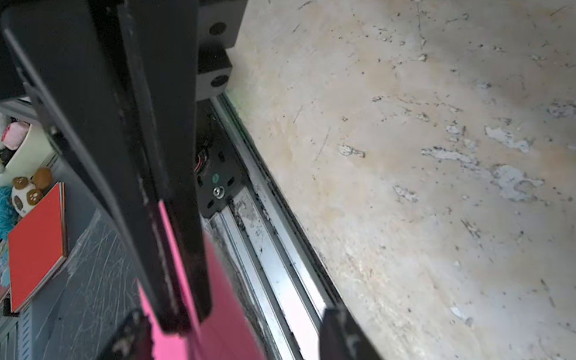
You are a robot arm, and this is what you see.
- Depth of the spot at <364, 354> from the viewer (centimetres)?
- 8.2 centimeters or so.
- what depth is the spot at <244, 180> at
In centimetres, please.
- I'd estimate 43.4 centimeters.
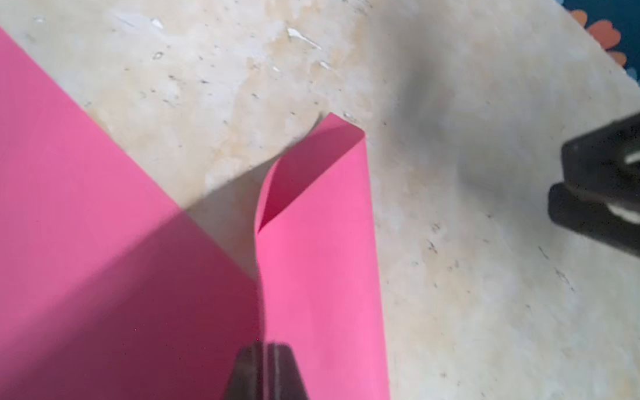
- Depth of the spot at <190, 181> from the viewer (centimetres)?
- 14.0 centimeters or so.
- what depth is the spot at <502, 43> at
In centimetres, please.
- I'd estimate 31.0 centimeters.
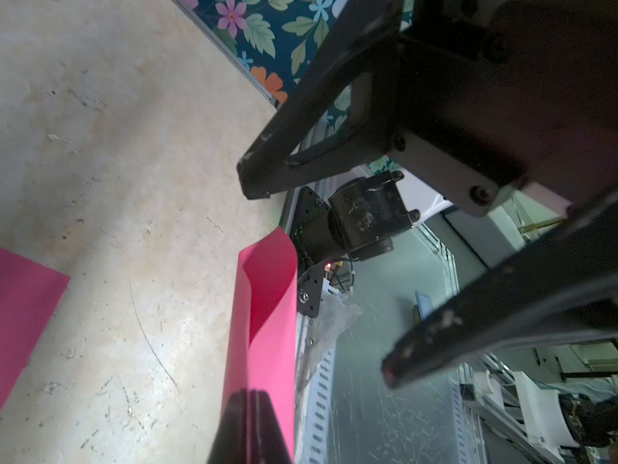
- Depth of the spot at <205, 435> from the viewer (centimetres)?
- 25.4 centimeters or so.
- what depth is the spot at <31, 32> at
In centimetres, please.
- I'd estimate 25.2 centimeters.
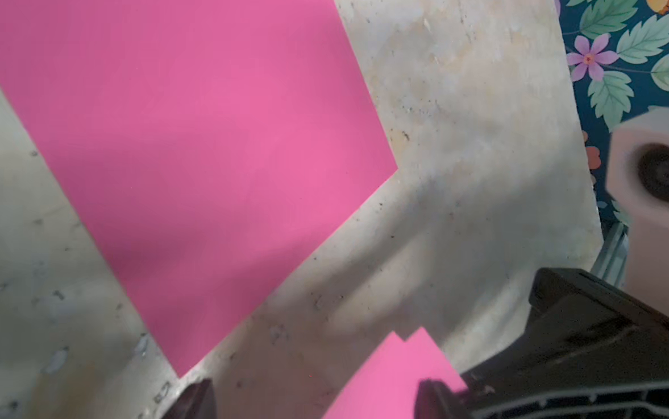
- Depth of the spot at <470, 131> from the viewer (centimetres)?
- 28.1 centimeters or so.
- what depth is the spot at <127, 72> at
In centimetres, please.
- I'd estimate 11.9 centimeters.
